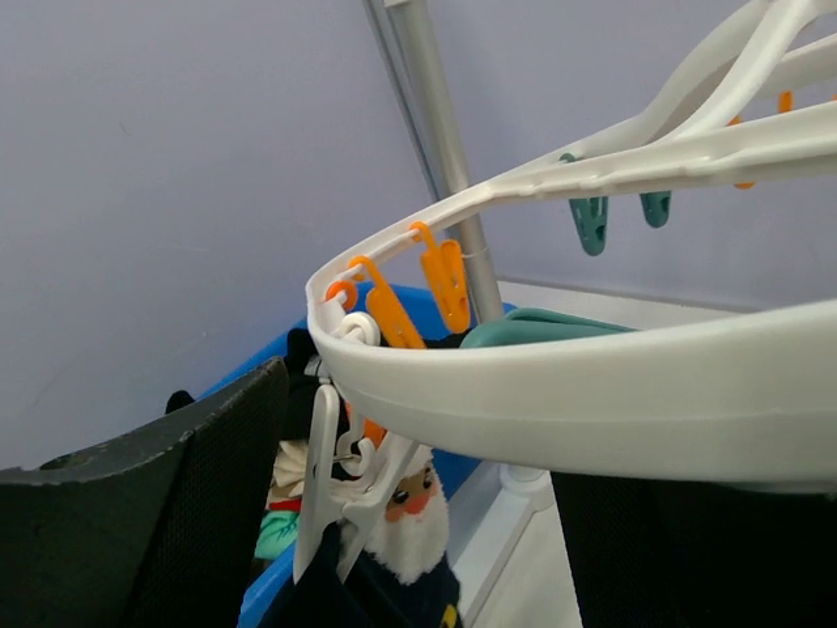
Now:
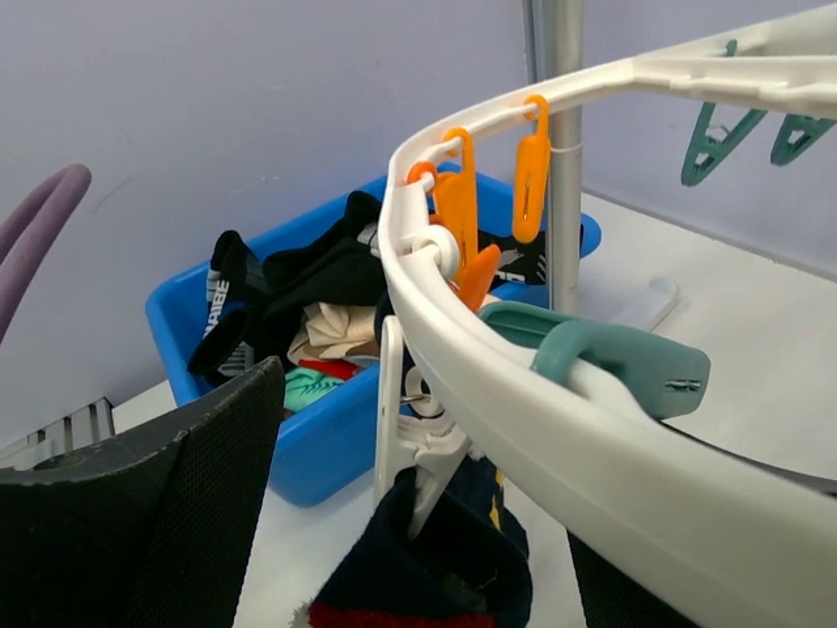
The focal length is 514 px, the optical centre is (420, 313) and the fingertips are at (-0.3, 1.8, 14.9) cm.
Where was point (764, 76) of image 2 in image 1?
[580, 174]
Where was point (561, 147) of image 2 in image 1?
[471, 253]
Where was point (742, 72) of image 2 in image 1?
[565, 174]
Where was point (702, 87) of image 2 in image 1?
[543, 190]
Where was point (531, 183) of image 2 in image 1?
[442, 286]
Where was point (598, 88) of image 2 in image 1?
[467, 207]
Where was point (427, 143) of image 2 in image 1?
[335, 271]
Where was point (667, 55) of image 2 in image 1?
[514, 174]
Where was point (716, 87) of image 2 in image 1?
[551, 188]
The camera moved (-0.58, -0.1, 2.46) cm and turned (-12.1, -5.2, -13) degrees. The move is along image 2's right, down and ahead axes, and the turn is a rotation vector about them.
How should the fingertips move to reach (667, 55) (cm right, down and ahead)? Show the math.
In image 1: (514, 174)
Lens distortion: too large to triangulate
Depth by eye ≈ 24.6 cm
Right of the camera ≈ 12.0 cm
Down from the camera ≈ -12.5 cm
From the fingertips = (right, down, depth) - fingertips = (12.0, -12.5, 24.6) - (-0.3, 1.8, 14.9) = (12.3, -14.3, 9.7) cm
If I closed now, would that point be between the fingertips? no
